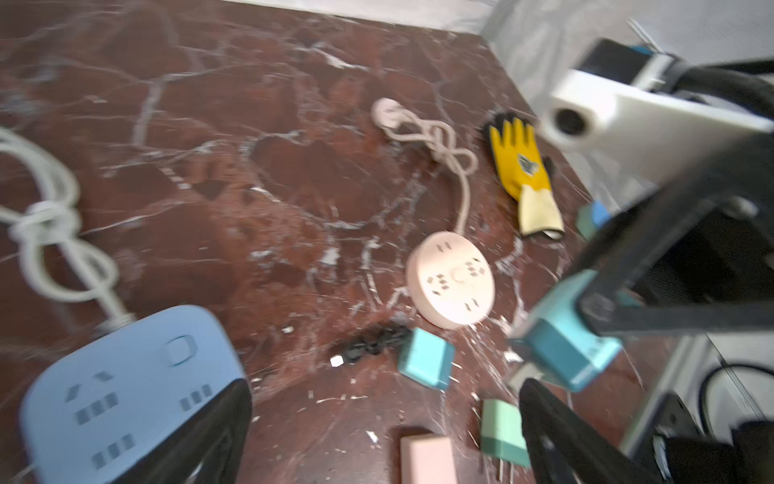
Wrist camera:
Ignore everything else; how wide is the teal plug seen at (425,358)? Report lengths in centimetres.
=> ~5.0 centimetres
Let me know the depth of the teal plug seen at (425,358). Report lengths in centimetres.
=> ~25.4 centimetres
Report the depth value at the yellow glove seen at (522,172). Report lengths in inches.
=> ~17.2 inches
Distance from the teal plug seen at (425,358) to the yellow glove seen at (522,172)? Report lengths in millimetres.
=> ~332 millimetres
